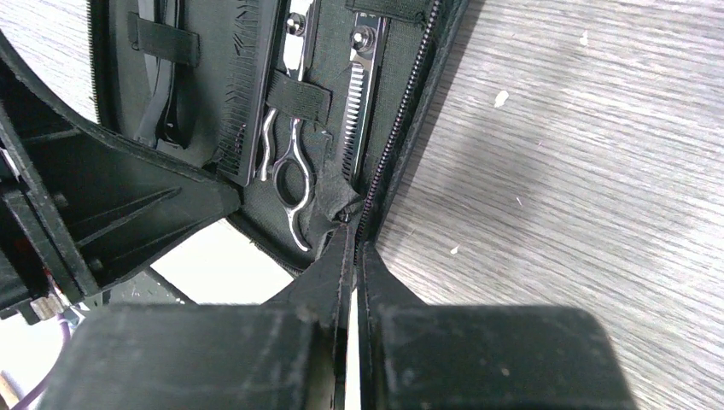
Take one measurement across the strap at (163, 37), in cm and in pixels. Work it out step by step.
Actual size: about 1.7 cm
Edges: (157, 56), (168, 25)
Size in the image = sqrt((168 - 157)^2 + (56 - 25)^2) = 33 px
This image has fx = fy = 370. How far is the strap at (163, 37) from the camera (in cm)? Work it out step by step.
Depth = focal length * actual size / size in the image = 370 * 1.7 / 33 = 19.1 cm
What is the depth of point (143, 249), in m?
0.164
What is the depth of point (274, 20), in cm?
16.0
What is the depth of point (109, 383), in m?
0.030
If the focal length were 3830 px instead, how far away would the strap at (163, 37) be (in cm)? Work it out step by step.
Depth = focal length * actual size / size in the image = 3830 * 1.7 / 33 = 197.3 cm
